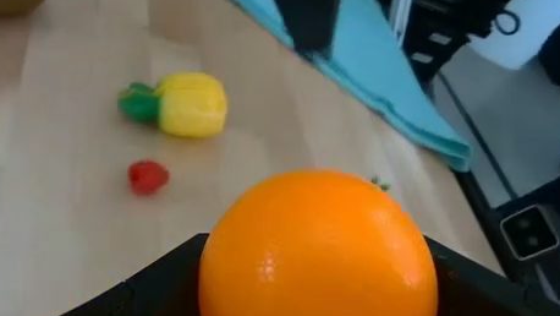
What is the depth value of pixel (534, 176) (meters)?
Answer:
2.36
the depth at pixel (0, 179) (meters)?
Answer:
0.23
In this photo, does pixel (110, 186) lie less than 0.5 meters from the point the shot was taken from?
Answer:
Yes
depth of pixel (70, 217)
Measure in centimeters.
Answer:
23
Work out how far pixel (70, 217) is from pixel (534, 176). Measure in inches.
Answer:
105
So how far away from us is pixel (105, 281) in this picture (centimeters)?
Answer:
22
